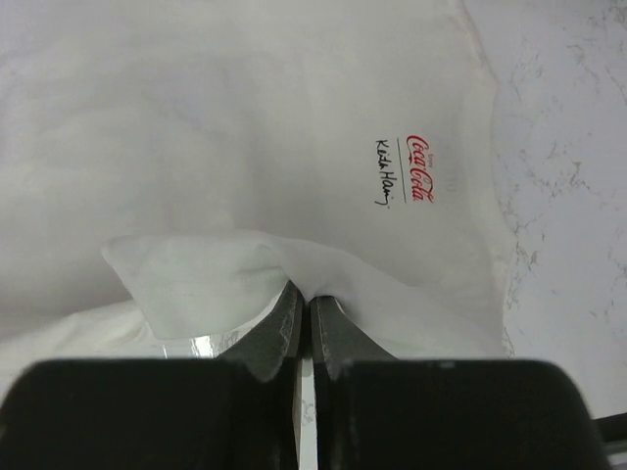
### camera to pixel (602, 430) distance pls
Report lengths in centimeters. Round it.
That's 38 cm.

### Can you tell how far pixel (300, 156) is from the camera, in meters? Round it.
It's about 0.36 m away.

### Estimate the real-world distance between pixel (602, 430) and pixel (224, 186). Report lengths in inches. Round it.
The distance is about 17 in.

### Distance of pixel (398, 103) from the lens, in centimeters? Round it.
It's 36 cm away.

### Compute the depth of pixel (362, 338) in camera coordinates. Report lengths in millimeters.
I'd say 89 mm.

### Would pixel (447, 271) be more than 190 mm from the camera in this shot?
yep

